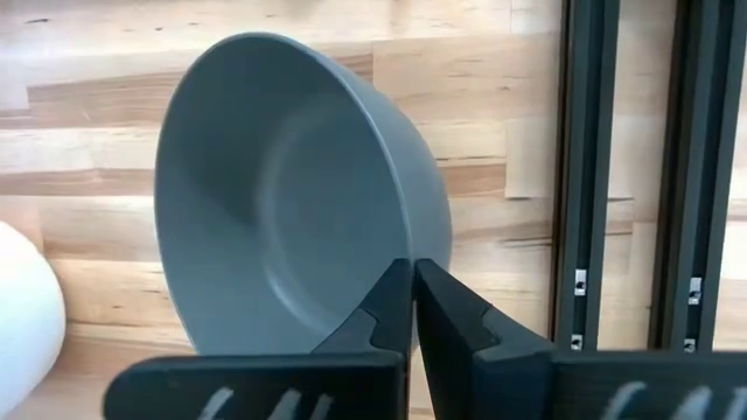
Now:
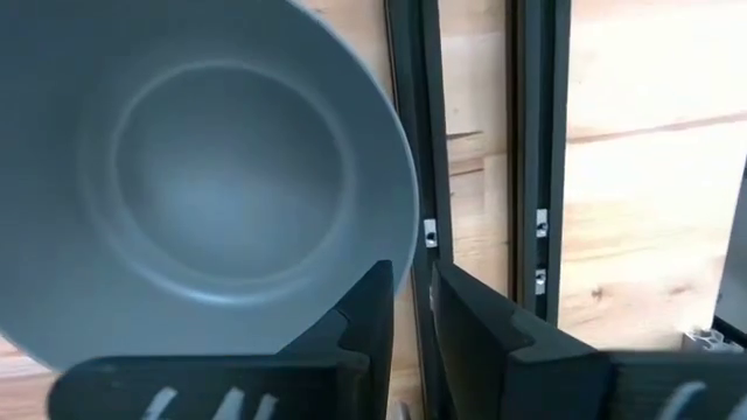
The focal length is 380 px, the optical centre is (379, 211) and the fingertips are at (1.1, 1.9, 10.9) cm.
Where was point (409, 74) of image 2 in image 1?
[580, 146]
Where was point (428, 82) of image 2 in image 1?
[597, 149]
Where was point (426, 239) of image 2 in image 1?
[575, 287]
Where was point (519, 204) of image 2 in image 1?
[671, 269]
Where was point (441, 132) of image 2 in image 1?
[603, 189]
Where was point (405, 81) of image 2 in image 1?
[576, 151]
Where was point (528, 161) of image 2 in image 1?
[684, 229]
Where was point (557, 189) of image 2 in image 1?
[714, 261]
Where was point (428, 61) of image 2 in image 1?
[600, 134]
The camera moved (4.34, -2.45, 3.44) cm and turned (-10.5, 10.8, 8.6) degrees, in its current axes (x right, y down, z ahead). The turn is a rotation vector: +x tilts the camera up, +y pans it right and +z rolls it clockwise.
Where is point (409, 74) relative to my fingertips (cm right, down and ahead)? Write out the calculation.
Same point in image 1: (580, 146)
Lens distortion: small
With the camera's turn undone = (580, 146) rotated by (10.5, -10.8, -8.6) degrees = (487, 55)
Disparity in x = 487 - 409 = 78 px
Pixels from centre = 487 - 379 = 108 px
Depth = (focal length * move right - pixels from centre * move ahead) / disparity = (380 * 4.34 - 108 * 3.44) / 78 = (1649.2 - 371.52) / 78 = 1277.68 / 78 = 16.4 cm
Right of the camera = (x - centre x) * depth / focal length = (409 - 379) * 16.4 / 380 = 1.3 cm
Down from the camera = (y - centre y) * depth / focal length = (74 - 211) * 16.4 / 380 = -5.9 cm
Offset = (right, down, depth) - fingertips = (1.3, -5.9, 16.4) - (1.1, 1.9, 10.9) = (0.2, -7.8, 5.5) cm
If I closed now, would that point be between the fingertips? no
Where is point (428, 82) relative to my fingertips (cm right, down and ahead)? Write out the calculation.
Same point in image 1: (597, 149)
Lens distortion: small
With the camera's turn undone = (597, 149) rotated by (10.5, -10.8, -8.6) degrees = (503, 57)
Disparity in x = 503 - 428 = 75 px
Pixels from centre = 503 - 379 = 124 px
Depth = (focal length * move right - pixels from centre * move ahead) / disparity = (380 * 4.34 - 124 * 3.44) / 75 = (1649.2 - 426.56) / 75 = 1222.64 / 75 = 16.3 cm
Right of the camera = (x - centre x) * depth / focal length = (428 - 379) * 16.3 / 380 = 2.1 cm
Down from the camera = (y - centre y) * depth / focal length = (82 - 211) * 16.3 / 380 = -5.5 cm
Offset = (right, down, depth) - fingertips = (2.1, -5.5, 16.3) - (1.1, 1.9, 10.9) = (1.0, -7.4, 5.4) cm
If I closed now, would that point be between the fingertips? no
